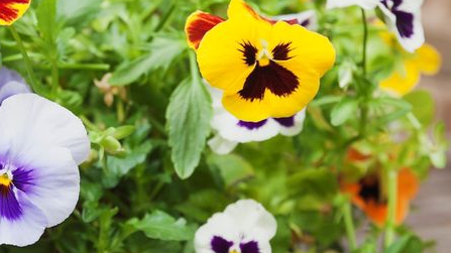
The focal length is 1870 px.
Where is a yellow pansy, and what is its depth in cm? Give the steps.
Location: (259, 60)
Endpoints: (186, 31), (318, 85)
Span in pixels = √((318 - 186)² + (85 - 31)²) = 143 px
Actual span ≈ 5.3 cm
Distance from the camera = focal length · actual span / span in pixels = 1870 · 5.3 / 143 = 69.3 cm
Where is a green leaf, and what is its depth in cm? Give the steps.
Location: (188, 124)
Endpoints: (183, 178), (193, 74)
Span in pixels = √((193 - 183)² + (178 - 74)²) = 104 px
Actual span ≈ 4.1 cm
Distance from the camera = focal length · actual span / span in pixels = 1870 · 4.1 / 104 = 73.7 cm
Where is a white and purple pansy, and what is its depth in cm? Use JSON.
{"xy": [11, 170], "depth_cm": 68.4}
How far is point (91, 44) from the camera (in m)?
0.766
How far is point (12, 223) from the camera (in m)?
0.678
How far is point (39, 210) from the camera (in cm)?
68.0
